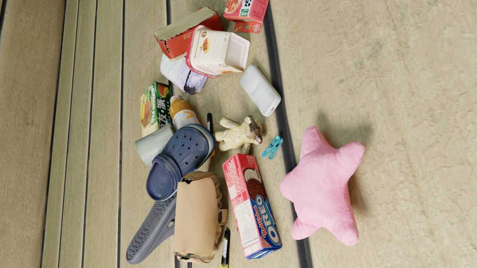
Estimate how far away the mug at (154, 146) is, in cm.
93.1
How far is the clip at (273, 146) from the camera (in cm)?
69.1
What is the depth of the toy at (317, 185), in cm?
56.7
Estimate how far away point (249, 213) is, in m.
0.667
